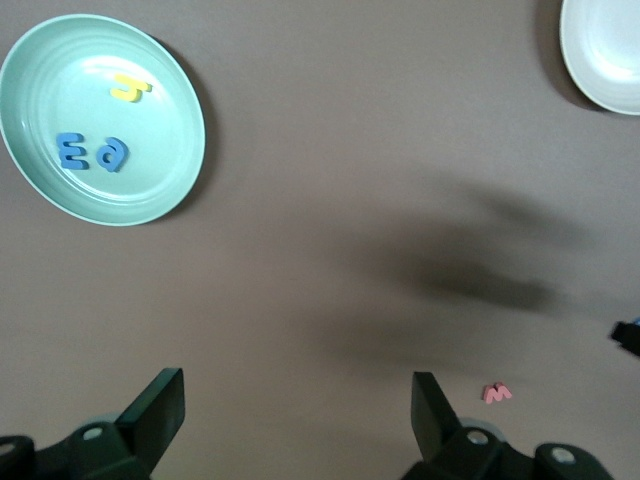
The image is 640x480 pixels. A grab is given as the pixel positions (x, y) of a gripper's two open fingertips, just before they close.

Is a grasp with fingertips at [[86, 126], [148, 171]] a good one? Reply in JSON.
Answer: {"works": false, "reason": "blocked"}

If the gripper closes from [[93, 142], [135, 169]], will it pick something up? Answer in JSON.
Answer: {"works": true}

